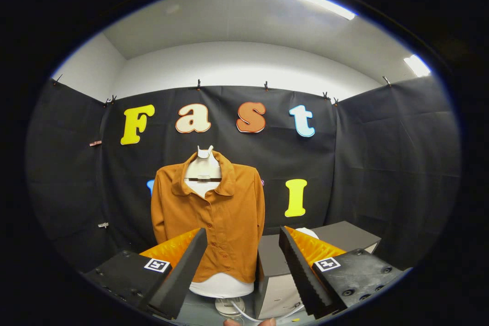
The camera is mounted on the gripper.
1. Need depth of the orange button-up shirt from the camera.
52.1 cm
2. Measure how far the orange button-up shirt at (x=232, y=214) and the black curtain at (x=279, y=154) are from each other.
63.4 cm
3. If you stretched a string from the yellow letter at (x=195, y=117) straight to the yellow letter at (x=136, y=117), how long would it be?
47.4 cm
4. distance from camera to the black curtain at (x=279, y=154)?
100.6 cm
